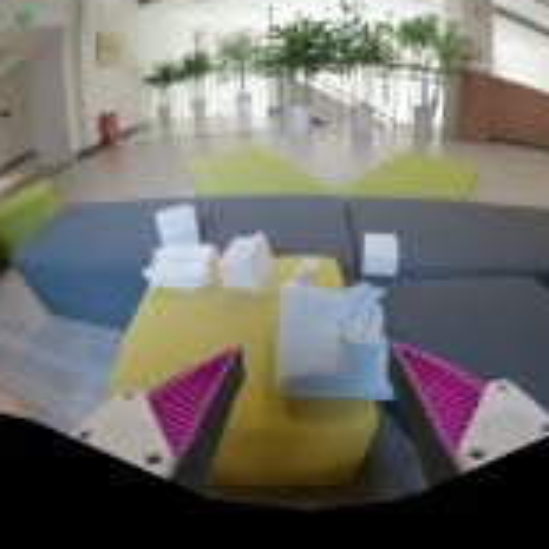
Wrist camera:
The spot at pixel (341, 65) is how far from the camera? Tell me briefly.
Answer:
3.453 meters or so.
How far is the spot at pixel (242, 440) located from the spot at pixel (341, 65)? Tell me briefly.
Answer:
4.420 meters or so.
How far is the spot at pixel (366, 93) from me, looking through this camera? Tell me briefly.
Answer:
4.184 meters, roughly.
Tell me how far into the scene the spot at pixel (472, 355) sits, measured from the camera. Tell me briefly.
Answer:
I'd estimate 0.476 meters.
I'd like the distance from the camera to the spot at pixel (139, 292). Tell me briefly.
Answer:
It's roughly 0.896 meters from the lens.
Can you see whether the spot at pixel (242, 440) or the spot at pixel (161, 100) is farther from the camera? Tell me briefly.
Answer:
It's the spot at pixel (161, 100).
